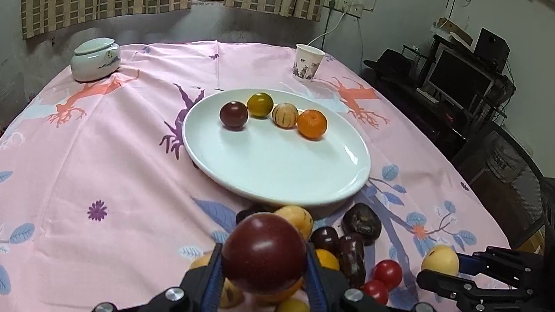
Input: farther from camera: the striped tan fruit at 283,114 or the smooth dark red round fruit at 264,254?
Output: The farther one is the striped tan fruit.
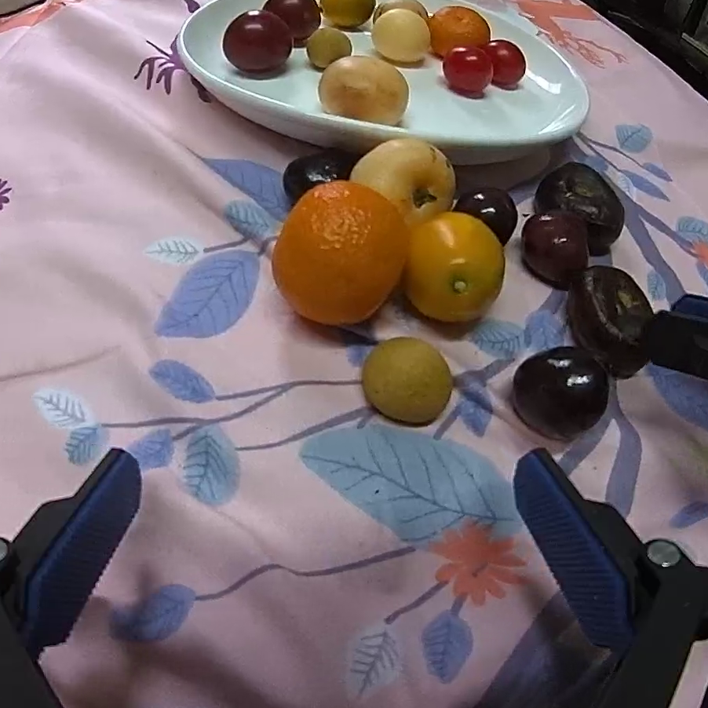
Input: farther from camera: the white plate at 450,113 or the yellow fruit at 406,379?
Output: The farther one is the white plate.
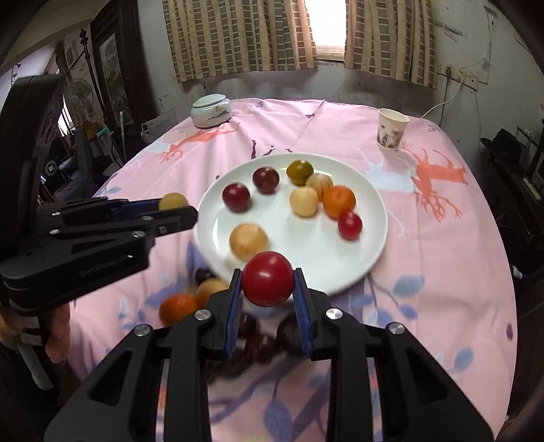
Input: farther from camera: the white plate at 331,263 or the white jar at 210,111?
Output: The farther one is the white jar.
